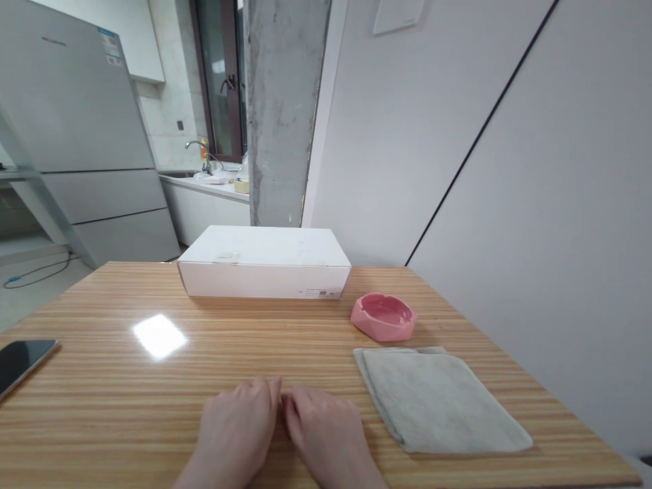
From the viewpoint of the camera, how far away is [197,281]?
40.2 cm

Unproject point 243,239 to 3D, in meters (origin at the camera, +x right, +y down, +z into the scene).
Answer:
(-0.205, -0.016, 0.495)

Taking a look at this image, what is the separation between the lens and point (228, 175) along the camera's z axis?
122.1 cm

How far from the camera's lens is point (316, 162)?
0.681 meters

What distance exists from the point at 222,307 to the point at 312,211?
1.715 feet

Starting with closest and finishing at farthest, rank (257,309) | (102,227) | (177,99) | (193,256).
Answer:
(193,256) → (257,309) → (102,227) → (177,99)

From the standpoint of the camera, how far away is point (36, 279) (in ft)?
3.937

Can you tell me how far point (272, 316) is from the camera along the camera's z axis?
42.4cm

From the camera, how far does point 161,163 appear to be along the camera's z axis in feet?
6.618

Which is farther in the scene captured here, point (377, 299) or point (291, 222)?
point (291, 222)

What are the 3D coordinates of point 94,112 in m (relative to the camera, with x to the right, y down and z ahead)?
(-1.097, -0.843, 0.798)

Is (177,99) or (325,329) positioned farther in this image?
(177,99)

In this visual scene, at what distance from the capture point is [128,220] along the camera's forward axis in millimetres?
1138

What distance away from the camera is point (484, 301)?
697mm

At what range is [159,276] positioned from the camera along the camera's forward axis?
45.7 centimetres

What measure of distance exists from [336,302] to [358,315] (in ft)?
0.317

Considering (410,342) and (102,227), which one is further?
(102,227)

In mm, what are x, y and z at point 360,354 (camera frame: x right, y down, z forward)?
(53, 236, 368)

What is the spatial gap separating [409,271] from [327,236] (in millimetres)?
285

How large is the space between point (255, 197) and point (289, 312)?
1.999 ft

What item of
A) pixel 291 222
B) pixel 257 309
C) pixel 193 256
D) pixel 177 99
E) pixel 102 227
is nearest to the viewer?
pixel 193 256

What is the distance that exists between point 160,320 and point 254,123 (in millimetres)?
779

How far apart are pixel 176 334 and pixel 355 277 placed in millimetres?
446
